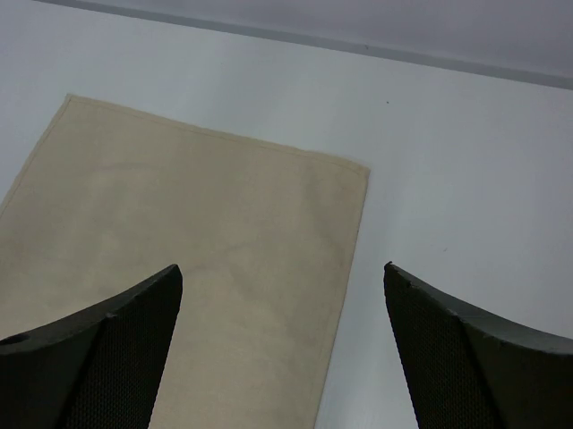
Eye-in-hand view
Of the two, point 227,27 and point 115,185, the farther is point 227,27.
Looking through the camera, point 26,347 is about 2.4 inches away.
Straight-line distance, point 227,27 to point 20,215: 16.4 inches.
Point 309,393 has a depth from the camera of 14.4 inches.
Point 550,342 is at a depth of 2.3 inches.
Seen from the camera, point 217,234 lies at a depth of 17.2 inches.
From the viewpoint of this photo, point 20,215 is 18.8 inches away.
